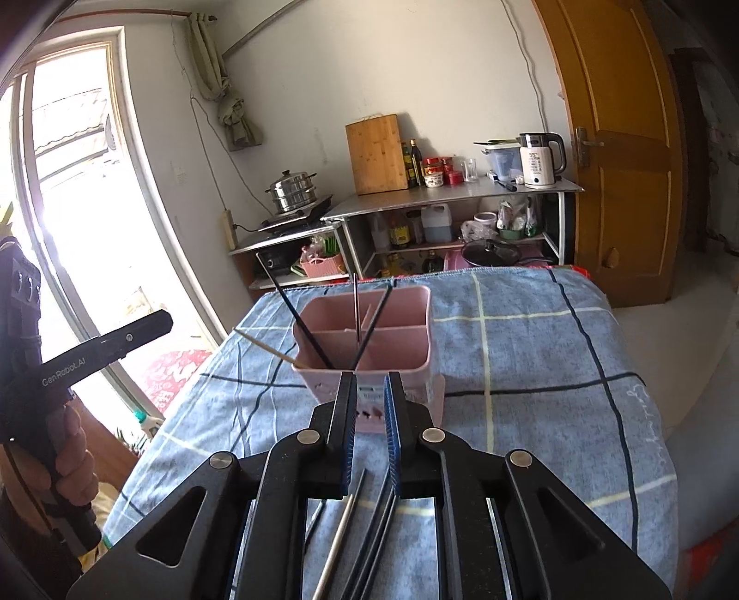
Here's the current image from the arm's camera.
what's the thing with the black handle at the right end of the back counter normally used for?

Boiling water

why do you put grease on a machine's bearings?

Grease cuts friction and wear between the moving parts.

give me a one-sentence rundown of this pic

A black two-jaw gripper points at a pink divided holder with sticks in it on a cloth-covered table, with more sticks lying in front and a kitchen counter behind.

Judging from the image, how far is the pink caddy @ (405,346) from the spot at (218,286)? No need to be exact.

about 1.5 metres

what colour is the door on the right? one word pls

Brown

